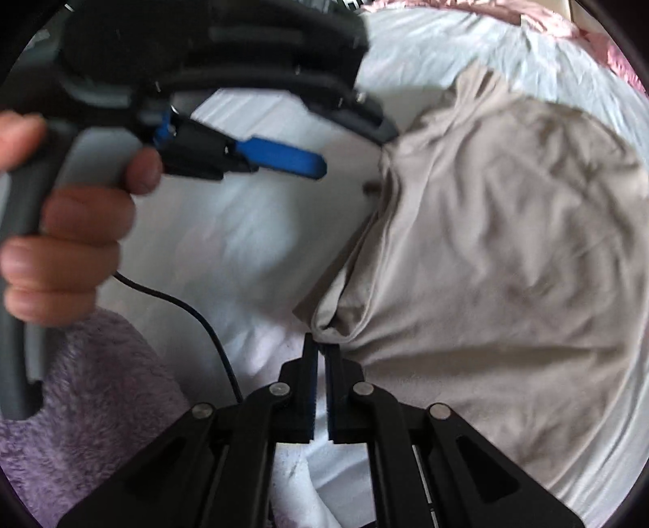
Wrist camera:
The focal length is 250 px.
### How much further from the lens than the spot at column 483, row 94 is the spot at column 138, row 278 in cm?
approximately 13.2 cm

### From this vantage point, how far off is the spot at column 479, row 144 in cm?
approximately 12.6 cm

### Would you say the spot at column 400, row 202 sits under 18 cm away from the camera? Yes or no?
yes

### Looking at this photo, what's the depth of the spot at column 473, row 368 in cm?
approximately 9.4 cm

